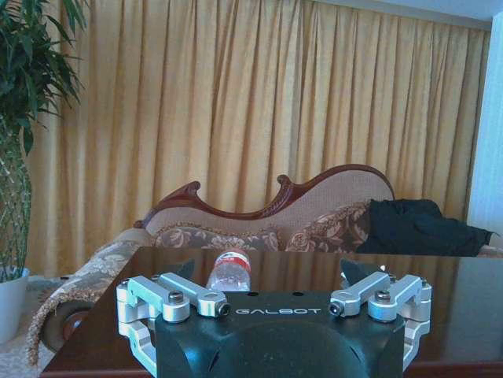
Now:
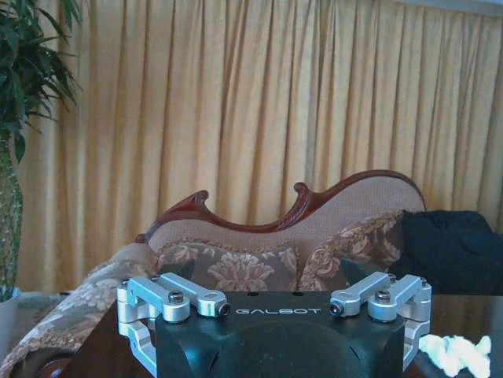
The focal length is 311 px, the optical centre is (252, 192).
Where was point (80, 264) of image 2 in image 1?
[80, 250]
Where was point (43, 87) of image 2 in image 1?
[48, 85]
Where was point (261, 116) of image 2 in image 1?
[248, 114]
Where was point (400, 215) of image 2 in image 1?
[369, 203]
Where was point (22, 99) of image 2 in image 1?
[35, 98]
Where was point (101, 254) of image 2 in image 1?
[100, 240]
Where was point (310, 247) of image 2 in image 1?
[290, 232]
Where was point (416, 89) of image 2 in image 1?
[390, 91]
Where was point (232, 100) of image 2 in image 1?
[222, 99]
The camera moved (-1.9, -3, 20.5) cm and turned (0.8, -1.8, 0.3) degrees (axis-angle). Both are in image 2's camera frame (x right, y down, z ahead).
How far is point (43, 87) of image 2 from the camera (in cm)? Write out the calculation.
Match in image 1: (48, 85)
Lens distortion: small
Without the rotation = (48, 85) rotated by (-0.8, 1.8, -0.3) degrees = (62, 93)
Disparity in x = 62 - 43 = 19 px
Pixels from centre = 62 - 252 = -190 px
Depth = (focal length * move right - pixels from centre * move ahead) / disparity = (311 * (-1.9) - (-190) * 20.5) / 19 = (-590.9 - (-3895)) / 19 = 3304.1 / 19 = 173.9 cm
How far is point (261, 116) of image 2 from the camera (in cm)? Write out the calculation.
Match in image 1: (248, 114)
Lens distortion: small
Without the rotation = (248, 114) rotated by (-0.8, 1.8, -0.3) degrees = (257, 119)
Disparity in x = 257 - 261 = -4 px, too small to triangulate
Depth ≈ 224.8 cm
